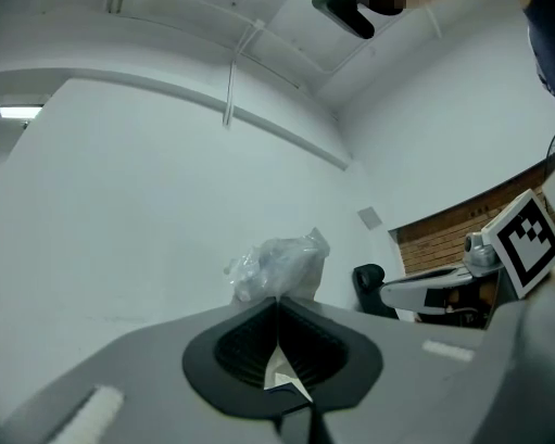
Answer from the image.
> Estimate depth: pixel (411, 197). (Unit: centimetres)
114.5 cm
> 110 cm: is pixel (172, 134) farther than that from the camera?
no
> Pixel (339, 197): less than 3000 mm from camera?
yes
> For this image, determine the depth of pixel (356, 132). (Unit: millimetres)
1590 mm
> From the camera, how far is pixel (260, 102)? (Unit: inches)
40.0 in
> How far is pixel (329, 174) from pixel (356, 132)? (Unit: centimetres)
80.0 cm
